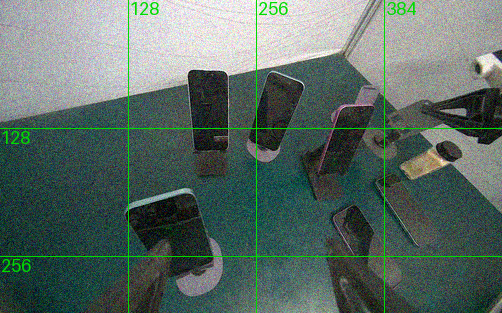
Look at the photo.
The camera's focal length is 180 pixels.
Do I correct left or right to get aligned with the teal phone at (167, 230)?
Left

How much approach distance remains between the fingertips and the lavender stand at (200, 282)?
Approx. 11.6 centimetres

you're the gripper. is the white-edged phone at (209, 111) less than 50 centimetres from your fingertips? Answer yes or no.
Yes

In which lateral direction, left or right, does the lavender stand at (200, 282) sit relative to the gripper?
Left

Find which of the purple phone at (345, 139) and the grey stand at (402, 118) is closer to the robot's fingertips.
The purple phone

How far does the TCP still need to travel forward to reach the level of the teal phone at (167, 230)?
Approx. 8.4 centimetres

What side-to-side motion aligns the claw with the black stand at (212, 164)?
Left by 7.7 centimetres

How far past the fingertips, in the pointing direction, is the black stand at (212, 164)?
Approx. 28.9 centimetres

